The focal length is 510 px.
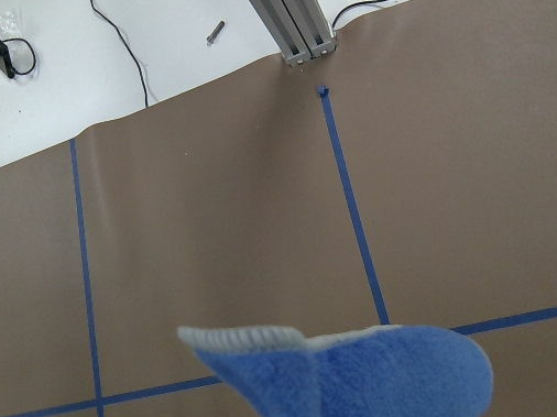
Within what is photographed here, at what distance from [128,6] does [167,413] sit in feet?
2.415

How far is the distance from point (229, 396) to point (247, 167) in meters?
0.295

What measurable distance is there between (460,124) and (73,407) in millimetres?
631

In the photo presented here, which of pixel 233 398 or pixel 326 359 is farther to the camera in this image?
pixel 233 398

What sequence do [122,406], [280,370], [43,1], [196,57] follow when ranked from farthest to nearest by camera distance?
1. [43,1]
2. [196,57]
3. [122,406]
4. [280,370]

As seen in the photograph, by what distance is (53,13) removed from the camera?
1.025 meters

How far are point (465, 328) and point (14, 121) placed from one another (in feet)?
2.954

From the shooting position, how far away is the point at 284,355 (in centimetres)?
14.8

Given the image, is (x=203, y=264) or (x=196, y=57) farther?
(x=196, y=57)

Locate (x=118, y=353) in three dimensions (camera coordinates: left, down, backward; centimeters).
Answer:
(22.1, 20.1, -68.8)

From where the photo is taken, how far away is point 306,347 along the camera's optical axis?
0.507 feet

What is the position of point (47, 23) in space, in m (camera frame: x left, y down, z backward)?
(0.468, -0.375, -1.025)

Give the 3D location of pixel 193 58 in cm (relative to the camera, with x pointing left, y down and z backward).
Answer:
(14.7, -25.8, -88.1)

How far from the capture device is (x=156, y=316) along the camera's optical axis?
0.680 m

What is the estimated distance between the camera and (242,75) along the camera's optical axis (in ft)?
2.337

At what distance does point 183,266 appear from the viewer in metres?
0.683

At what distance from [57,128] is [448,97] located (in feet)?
2.315

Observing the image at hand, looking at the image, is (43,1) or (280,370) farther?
(43,1)

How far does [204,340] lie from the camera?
157 millimetres

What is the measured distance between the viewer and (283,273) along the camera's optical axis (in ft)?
2.075

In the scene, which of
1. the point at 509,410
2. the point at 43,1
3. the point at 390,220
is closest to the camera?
the point at 509,410

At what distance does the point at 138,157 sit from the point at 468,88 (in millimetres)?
454

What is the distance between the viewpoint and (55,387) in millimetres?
711
